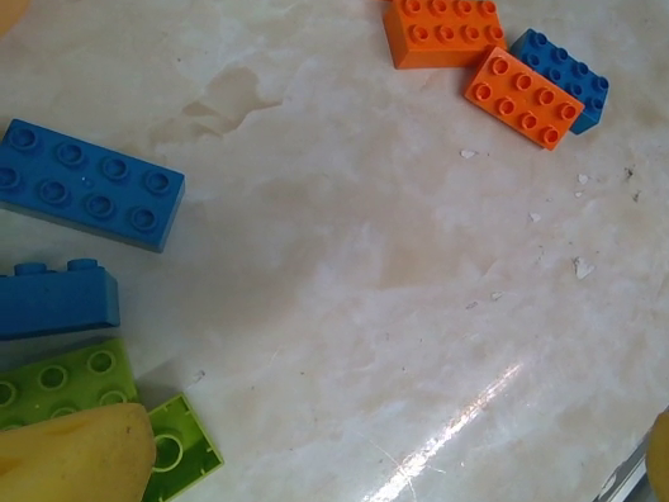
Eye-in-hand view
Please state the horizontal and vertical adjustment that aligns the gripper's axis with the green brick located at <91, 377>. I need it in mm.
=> 116 left; 52 down
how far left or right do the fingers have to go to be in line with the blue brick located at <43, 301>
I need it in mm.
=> 122 left
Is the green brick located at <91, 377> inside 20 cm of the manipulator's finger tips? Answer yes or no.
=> yes
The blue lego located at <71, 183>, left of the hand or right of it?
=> left
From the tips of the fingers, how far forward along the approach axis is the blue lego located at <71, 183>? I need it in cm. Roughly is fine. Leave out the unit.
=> 11
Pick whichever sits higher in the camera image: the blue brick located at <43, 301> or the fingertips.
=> the blue brick located at <43, 301>
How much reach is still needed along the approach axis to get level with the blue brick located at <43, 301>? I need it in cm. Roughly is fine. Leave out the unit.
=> 7
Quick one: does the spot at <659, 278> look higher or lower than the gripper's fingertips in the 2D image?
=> higher
